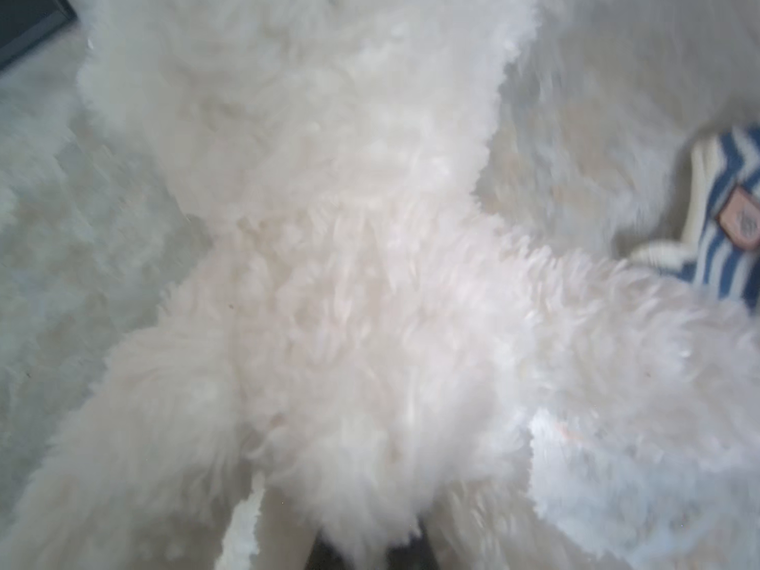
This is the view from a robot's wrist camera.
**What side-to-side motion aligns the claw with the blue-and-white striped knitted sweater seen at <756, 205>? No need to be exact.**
25 centimetres to the right

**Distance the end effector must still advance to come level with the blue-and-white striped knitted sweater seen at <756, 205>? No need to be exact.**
15 centimetres

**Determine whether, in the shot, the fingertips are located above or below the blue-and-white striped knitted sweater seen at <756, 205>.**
below

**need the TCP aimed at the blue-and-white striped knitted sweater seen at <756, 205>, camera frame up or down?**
up

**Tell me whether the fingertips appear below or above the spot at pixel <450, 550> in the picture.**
above

